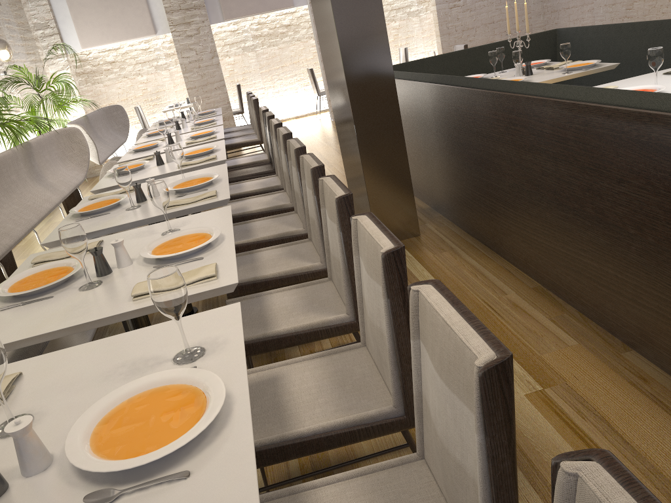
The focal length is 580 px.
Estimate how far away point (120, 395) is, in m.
1.16
